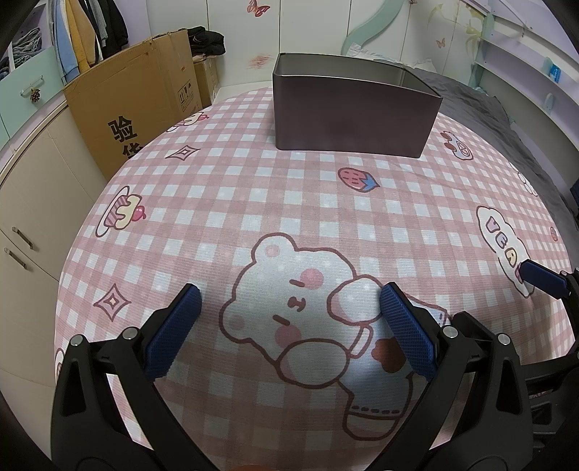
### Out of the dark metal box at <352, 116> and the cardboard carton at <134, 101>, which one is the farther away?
cardboard carton

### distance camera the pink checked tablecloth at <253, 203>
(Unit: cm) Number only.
14.8

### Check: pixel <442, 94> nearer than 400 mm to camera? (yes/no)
No.

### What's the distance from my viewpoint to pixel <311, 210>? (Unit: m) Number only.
0.145

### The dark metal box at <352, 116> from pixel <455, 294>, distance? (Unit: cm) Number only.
14.8

